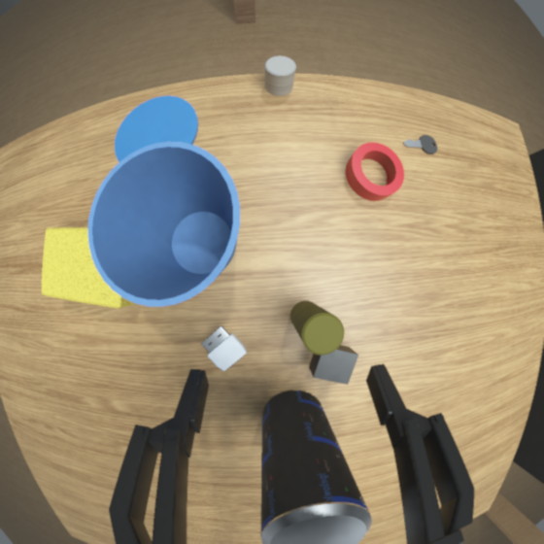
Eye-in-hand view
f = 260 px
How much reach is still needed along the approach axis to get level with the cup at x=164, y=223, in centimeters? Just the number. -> 9.3
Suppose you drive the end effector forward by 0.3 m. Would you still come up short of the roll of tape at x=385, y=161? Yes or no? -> no
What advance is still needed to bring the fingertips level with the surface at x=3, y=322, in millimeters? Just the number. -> 65
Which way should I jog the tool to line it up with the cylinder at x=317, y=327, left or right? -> right
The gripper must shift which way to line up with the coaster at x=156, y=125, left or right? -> left
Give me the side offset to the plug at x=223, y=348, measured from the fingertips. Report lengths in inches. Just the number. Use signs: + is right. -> -1.8
